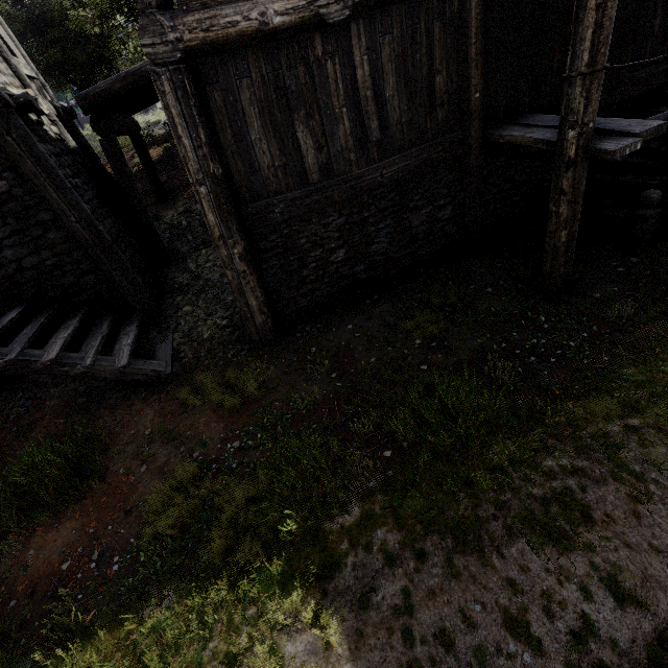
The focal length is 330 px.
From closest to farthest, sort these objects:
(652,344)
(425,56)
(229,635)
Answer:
(229,635) → (652,344) → (425,56)

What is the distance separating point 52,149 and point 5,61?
213cm

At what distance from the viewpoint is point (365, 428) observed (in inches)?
190

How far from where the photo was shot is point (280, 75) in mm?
5102

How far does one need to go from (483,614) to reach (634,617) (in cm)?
112

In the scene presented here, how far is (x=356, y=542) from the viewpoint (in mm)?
3605

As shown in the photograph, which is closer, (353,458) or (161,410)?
(353,458)

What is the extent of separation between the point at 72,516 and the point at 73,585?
44.3 inches

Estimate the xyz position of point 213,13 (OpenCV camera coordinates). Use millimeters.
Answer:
(-1631, -4343, 4520)

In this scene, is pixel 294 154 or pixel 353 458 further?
pixel 294 154

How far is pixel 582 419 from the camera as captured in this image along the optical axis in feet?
13.1

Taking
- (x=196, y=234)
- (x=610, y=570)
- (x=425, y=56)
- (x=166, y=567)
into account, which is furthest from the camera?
(x=196, y=234)

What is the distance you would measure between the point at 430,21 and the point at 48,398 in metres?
10.2

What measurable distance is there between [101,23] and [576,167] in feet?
61.7

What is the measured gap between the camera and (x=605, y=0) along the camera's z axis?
3.88 metres

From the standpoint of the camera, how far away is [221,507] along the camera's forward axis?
4.34 metres

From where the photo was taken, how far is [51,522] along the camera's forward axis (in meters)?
4.93

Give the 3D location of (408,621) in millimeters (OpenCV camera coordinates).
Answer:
(663, 2554, 2967)

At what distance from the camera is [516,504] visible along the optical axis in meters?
3.43

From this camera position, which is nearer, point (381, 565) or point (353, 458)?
point (381, 565)

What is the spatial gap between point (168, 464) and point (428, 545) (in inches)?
159

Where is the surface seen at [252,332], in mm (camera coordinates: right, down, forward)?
(-1631, -31, 6648)

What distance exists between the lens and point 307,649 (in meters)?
2.99
